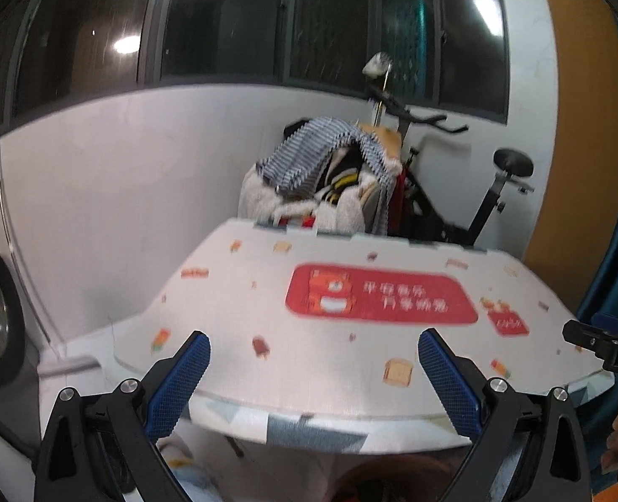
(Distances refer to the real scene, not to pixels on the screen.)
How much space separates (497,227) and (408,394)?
1.290 metres

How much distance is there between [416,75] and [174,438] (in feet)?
7.640

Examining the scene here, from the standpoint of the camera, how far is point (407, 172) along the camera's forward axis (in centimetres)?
124.3

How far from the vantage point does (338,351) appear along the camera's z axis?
356mm

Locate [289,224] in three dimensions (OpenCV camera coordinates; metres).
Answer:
(-0.074, -0.100, 0.981)

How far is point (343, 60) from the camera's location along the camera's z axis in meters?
1.485

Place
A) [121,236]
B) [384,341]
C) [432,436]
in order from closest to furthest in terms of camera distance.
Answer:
[432,436] → [384,341] → [121,236]

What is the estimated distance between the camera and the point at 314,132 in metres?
0.984

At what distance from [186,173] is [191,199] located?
0.394ft

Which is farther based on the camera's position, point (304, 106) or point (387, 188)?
point (304, 106)

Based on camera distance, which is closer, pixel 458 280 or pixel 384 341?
pixel 384 341

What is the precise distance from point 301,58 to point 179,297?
5.139 feet

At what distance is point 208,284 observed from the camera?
477mm

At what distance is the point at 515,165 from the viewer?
2.543 feet

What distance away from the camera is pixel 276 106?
3.661ft

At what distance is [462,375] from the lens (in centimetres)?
7.1

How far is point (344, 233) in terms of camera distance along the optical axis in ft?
2.406

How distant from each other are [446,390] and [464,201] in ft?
4.897

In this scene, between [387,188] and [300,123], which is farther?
[300,123]

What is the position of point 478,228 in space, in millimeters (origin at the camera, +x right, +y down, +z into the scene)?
(796, -111, 1025)

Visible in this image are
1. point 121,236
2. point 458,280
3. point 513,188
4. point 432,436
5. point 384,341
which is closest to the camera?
point 432,436

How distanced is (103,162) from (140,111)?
24.2 centimetres

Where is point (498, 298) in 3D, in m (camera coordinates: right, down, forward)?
(0.433, 0.106, 0.467)
